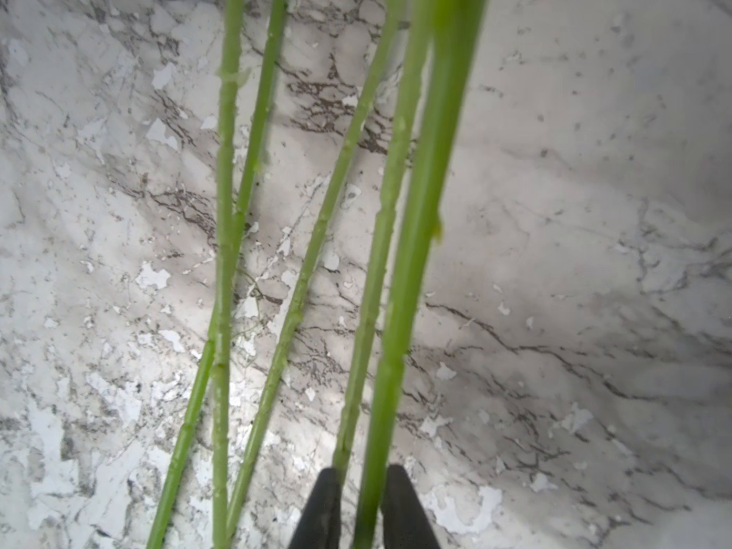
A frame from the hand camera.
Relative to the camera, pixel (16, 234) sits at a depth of 6.5 in.
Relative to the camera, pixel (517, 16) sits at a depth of 5.5 in.
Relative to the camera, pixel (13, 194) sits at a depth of 6.5 in.
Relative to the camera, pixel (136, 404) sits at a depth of 6.0 in.
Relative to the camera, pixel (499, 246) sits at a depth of 5.4 in.
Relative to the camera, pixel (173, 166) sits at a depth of 6.1 in.
